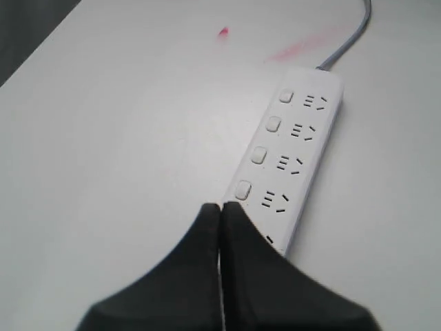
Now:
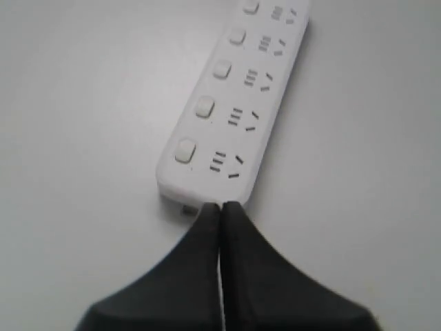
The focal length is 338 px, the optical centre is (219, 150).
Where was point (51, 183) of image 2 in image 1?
[127, 258]
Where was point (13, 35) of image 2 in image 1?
[108, 136]
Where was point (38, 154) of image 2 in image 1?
[120, 233]
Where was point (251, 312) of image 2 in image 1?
on the gripper
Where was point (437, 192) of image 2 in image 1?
out of view
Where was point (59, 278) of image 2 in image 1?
out of view
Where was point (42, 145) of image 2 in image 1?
[123, 226]
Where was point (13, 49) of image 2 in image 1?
[108, 147]
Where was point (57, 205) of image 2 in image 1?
[130, 277]
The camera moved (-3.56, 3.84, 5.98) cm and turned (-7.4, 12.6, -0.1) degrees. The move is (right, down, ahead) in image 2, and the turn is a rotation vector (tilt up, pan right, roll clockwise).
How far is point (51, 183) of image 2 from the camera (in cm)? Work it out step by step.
Match in image 1: (127, 258)
Lens distortion: small
With the camera's turn undone = (127, 258) rotated by (7.4, -12.6, 0.1) degrees = (45, 218)
Parallax in y = 218 - 183 = 35 px
Pixels from centre = 218 - 150 = 68 px
Depth = (focal length * move down - pixels from centre * move ahead) / parallax = (338 * 3.84 - 68 * 5.98) / 35 = (1297.92 - 406.64) / 35 = 891.28 / 35 = 25.5 cm
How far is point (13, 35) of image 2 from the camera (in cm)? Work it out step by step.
Match in image 1: (108, 136)
Lens distortion: small
With the camera's turn undone = (108, 136) rotated by (7.4, -12.6, 0.1) degrees = (15, 87)
Parallax in y = 87 - 35 = 52 px
Pixels from centre = 87 - 150 = -63 px
Depth = (focal length * move down - pixels from centre * move ahead) / parallax = (338 * 3.84 - (-63) * 5.98) / 52 = (1297.92 - (-376.74)) / 52 = 1674.66 / 52 = 32.2 cm
